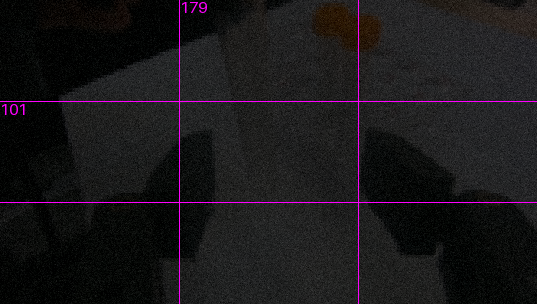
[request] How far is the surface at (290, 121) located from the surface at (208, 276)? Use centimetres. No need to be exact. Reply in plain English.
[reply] Just about 16 cm.
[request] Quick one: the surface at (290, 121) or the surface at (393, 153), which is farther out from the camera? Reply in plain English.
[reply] The surface at (290, 121) is farther.
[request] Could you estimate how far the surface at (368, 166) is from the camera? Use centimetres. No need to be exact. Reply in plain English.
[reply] About 10 cm from the camera.
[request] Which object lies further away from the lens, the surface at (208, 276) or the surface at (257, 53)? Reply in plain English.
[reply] The surface at (208, 276), it's more distant.
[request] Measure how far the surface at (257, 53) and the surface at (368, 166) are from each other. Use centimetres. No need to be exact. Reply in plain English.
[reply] Best guess: 6 cm.
